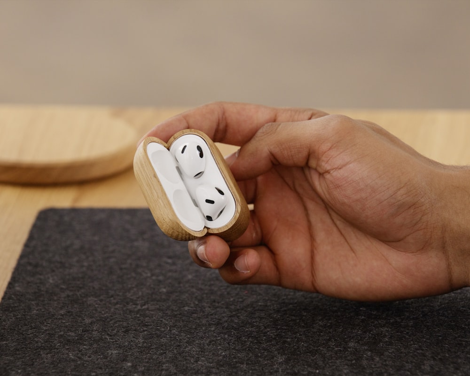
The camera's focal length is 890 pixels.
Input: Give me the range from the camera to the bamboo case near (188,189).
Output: About 42.1 cm.
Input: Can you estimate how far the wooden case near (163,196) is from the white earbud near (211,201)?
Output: About 2.4 cm.
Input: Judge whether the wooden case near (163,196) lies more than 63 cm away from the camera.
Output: No.
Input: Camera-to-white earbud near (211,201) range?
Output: About 41.1 cm.
